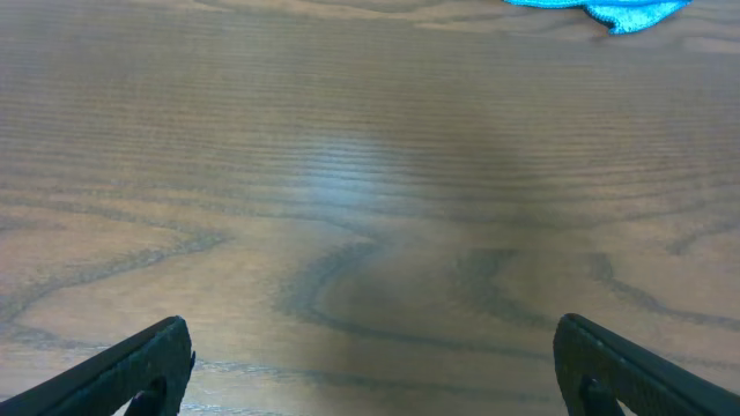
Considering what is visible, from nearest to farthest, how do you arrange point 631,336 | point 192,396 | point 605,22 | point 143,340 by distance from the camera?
1. point 143,340
2. point 192,396
3. point 631,336
4. point 605,22

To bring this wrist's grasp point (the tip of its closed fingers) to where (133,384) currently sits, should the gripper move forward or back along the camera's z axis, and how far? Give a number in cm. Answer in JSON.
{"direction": "back", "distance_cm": 1.8}

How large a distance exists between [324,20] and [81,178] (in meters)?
0.193

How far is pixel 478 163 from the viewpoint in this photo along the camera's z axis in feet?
0.774

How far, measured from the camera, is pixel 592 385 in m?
0.075

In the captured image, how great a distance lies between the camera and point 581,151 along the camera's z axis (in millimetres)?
247

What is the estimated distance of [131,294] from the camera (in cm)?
18.5

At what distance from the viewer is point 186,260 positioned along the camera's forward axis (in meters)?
0.195

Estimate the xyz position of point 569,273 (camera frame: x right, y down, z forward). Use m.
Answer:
(0.114, 0.038, 0.209)

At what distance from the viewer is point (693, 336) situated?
0.652 feet

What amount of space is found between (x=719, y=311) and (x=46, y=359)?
34.4 cm

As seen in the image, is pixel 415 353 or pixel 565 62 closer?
pixel 415 353

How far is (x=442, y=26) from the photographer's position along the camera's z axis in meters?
0.289

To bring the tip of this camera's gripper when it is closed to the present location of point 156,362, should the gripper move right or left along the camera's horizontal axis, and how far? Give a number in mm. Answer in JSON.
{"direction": "left", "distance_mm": 47}

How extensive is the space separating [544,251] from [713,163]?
0.150 metres

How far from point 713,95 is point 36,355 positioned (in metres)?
0.453

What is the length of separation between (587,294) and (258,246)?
182 mm

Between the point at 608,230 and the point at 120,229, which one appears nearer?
the point at 120,229

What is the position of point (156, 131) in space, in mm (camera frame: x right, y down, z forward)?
(-128, -46, 228)

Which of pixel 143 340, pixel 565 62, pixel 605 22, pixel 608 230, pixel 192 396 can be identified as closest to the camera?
pixel 143 340

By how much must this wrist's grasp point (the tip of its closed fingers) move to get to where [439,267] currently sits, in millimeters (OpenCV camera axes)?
(40, -1, 110)

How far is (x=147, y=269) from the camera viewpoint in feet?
0.628

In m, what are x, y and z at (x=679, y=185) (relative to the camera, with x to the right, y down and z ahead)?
(0.203, -0.014, 0.241)

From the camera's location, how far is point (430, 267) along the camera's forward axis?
20.4 centimetres

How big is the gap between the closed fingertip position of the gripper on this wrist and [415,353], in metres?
0.100

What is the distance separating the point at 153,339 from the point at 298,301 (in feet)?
0.361

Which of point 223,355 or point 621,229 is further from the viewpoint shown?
point 621,229
